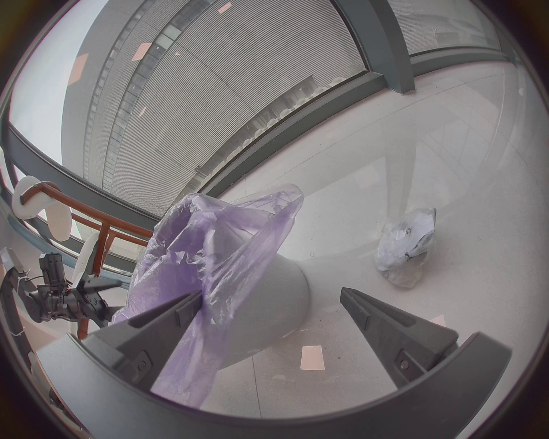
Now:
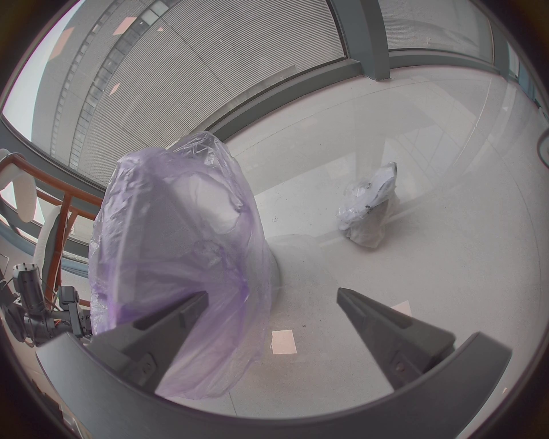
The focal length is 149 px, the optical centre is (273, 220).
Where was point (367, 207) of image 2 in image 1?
[406, 254]
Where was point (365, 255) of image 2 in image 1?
[401, 293]
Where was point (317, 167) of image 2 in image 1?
[354, 199]
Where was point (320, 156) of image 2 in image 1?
[356, 186]
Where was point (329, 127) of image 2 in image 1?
[363, 153]
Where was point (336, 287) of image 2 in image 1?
hidden
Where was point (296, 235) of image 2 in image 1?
[334, 271]
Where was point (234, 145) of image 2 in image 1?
[266, 170]
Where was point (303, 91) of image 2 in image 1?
[332, 110]
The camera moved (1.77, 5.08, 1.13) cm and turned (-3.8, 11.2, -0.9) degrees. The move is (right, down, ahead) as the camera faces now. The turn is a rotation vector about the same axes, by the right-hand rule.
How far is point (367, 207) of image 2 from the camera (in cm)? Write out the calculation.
Same point in image 1: (406, 254)
Lens distortion: too large to triangulate
Depth ≈ 16.4 cm
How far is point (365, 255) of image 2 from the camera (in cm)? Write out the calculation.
Same point in image 1: (401, 293)
Lens distortion: too large to triangulate
Depth ≈ 20.8 cm
